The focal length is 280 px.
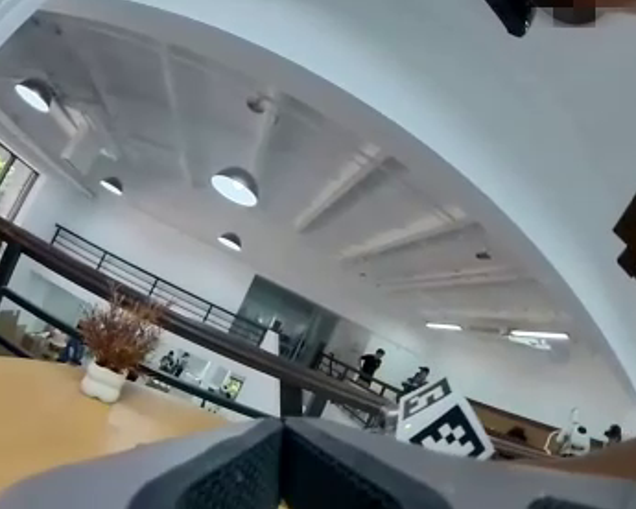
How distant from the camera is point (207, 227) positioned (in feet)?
17.922

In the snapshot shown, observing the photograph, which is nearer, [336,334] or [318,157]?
[318,157]

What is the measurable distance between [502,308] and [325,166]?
4.366 m

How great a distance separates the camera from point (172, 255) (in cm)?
516.9

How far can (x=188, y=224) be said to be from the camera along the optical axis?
17.534 feet

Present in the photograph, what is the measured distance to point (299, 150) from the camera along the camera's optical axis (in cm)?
372.9

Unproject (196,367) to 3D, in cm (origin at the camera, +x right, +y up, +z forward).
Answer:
(-268.7, -253.0, 549.5)

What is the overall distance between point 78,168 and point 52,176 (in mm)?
2033

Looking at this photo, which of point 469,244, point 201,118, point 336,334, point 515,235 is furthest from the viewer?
point 336,334

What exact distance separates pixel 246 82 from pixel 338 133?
1192 mm

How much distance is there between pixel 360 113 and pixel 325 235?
466.2 centimetres

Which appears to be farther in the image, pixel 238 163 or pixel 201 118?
pixel 238 163

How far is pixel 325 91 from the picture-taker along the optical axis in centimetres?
109.1

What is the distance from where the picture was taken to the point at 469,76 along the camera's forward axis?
1452 millimetres

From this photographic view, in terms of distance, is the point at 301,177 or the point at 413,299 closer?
the point at 301,177

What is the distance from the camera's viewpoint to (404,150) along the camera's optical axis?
1.221 metres

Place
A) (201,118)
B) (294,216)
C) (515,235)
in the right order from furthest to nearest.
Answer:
(294,216)
(201,118)
(515,235)

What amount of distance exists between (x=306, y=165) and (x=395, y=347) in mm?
4732

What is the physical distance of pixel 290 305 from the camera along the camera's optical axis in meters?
5.978

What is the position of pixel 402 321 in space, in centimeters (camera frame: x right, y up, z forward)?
(208.8, -160.7, 660.9)

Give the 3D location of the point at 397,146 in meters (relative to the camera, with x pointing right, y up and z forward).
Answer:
(0.358, 0.483, 1.219)

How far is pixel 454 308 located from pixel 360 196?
12.033 feet

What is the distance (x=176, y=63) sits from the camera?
2605 mm
